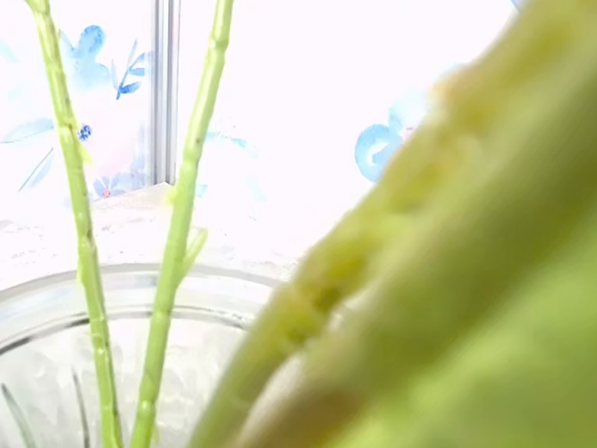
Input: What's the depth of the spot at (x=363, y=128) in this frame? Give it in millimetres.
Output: Approximately 649 mm.
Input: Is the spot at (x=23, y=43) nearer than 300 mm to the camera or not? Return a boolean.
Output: False
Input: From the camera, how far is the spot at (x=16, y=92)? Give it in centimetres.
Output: Approximately 62.9 cm.
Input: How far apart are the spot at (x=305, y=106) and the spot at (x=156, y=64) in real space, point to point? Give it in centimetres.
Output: Approximately 26.1 cm.
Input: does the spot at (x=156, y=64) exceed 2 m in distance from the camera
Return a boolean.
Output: False
